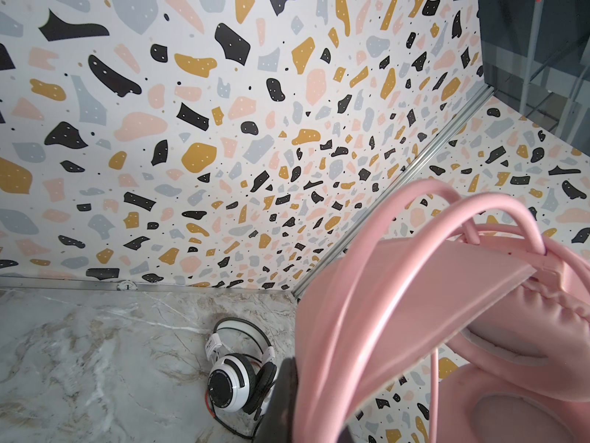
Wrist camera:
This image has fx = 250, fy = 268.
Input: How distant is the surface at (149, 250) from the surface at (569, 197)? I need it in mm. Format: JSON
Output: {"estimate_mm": 1058}
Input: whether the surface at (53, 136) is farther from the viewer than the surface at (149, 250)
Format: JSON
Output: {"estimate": false}
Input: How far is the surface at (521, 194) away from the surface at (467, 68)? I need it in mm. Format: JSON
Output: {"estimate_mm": 366}
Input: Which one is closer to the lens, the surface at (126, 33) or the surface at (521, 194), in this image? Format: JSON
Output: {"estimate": "surface at (126, 33)"}
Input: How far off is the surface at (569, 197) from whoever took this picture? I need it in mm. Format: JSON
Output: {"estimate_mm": 621}
